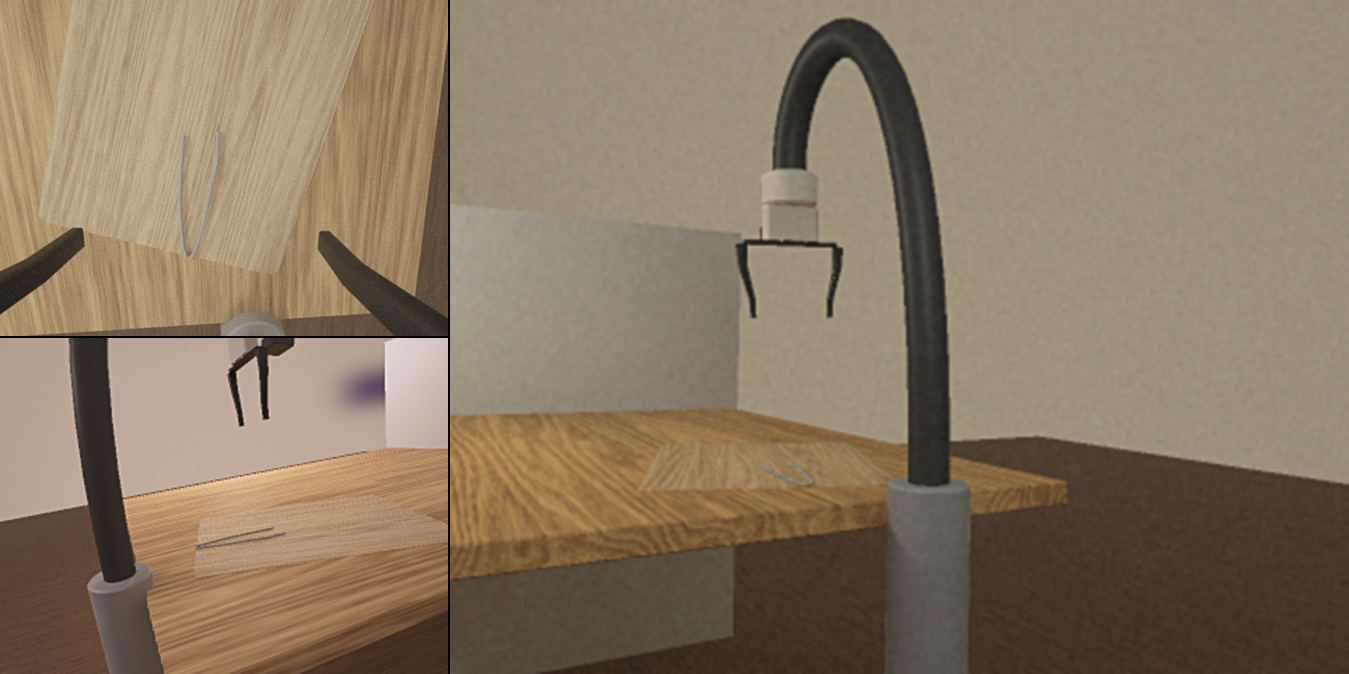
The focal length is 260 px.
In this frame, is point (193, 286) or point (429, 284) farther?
point (429, 284)

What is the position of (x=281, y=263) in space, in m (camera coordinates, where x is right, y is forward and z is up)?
(0.077, 0.349, -0.128)

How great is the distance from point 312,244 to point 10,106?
1.312ft

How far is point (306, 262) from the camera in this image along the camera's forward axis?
35.0 centimetres

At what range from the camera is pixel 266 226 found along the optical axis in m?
0.336

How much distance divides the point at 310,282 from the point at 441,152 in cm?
95.8

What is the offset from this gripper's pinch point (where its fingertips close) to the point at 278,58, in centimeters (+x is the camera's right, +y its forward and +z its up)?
(7.2, 18.1, 15.5)

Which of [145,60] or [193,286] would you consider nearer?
[145,60]

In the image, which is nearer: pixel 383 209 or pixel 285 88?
pixel 285 88

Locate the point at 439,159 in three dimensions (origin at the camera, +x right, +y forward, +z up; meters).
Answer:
(0.809, 0.981, 0.033)

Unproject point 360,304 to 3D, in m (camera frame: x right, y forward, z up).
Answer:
(0.191, 0.367, -0.192)

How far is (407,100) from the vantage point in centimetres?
31.3

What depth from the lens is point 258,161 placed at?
0.319 metres

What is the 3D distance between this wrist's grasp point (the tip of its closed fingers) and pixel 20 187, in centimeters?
30.6

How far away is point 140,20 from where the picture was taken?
28.2 cm

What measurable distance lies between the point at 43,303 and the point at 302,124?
40.5cm

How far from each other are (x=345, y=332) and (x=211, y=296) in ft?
3.525

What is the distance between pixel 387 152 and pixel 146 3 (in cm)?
32.9

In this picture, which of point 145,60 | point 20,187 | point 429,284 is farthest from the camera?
point 429,284

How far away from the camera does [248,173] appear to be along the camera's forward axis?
32.1 cm

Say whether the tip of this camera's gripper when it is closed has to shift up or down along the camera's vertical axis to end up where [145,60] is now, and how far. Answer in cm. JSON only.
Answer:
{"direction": "up", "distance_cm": 15.1}

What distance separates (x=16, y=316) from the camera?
1.138 ft

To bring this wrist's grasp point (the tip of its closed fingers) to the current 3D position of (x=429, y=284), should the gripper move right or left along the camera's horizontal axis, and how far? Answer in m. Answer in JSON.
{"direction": "right", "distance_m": 0.870}

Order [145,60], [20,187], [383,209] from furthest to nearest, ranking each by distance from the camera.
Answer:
1. [383,209]
2. [20,187]
3. [145,60]

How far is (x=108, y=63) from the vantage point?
0.949 ft

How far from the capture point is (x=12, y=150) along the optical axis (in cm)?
30.4

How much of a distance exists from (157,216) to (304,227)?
0.618 ft
